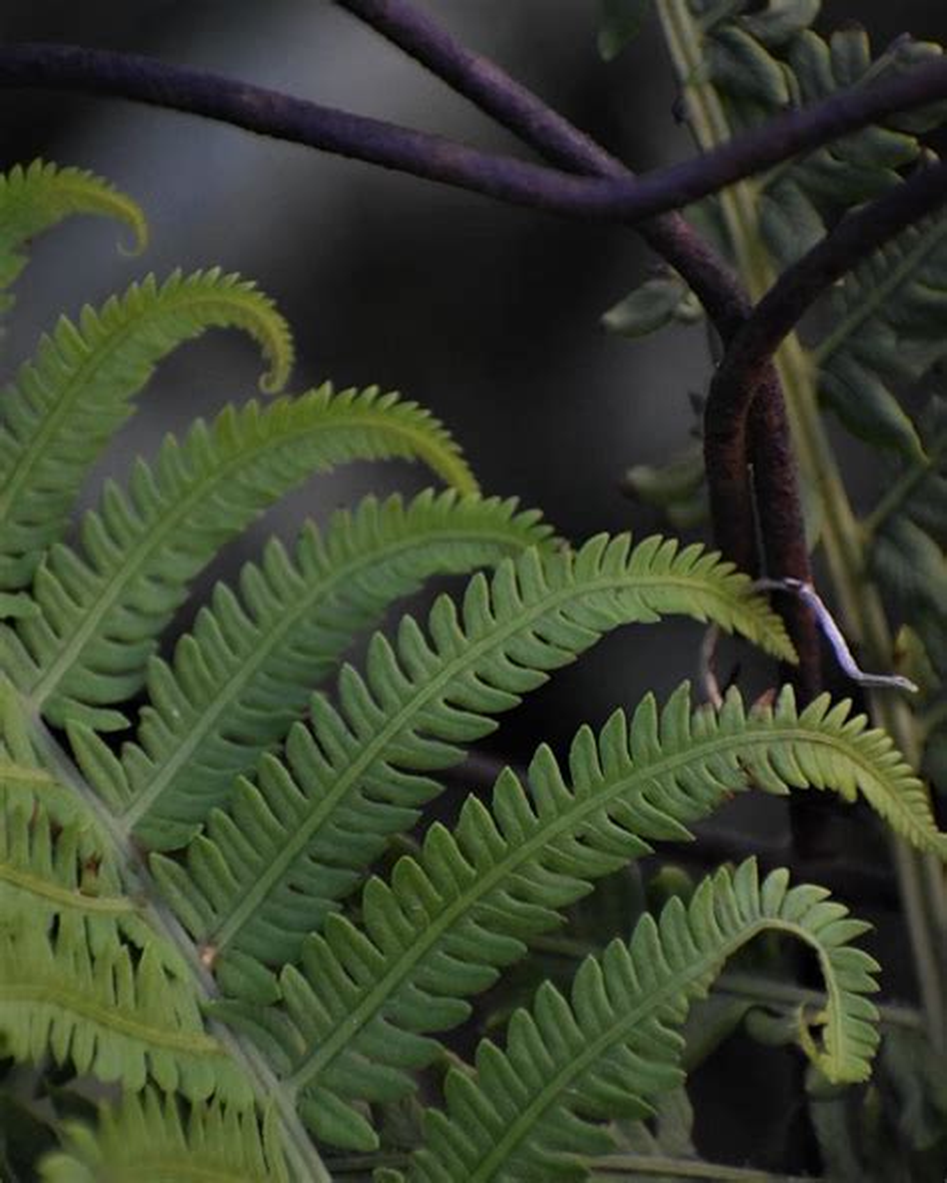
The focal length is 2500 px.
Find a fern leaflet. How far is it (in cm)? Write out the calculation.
Location: (532, 880)
Edge pixels: (262, 1048), (844, 706)
Apparent size = sqrt((844 - 262)^2 + (1048 - 706)^2) = 675 px
Real size: about 9.5 cm
Depth = focal length * real size / apparent size = 2500 * 9.5 / 675 = 35.2 cm
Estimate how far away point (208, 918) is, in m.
0.367
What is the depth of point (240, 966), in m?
0.362
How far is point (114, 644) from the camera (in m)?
0.384
